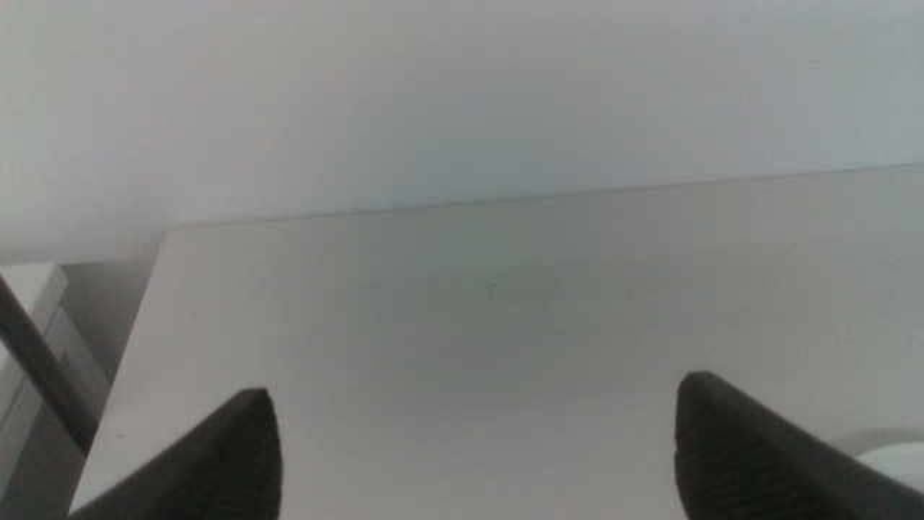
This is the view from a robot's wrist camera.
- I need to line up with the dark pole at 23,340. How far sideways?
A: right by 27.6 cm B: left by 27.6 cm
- B: left by 27.6 cm
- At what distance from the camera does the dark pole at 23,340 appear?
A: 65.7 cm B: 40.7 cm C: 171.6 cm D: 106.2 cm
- B: 40.7 cm
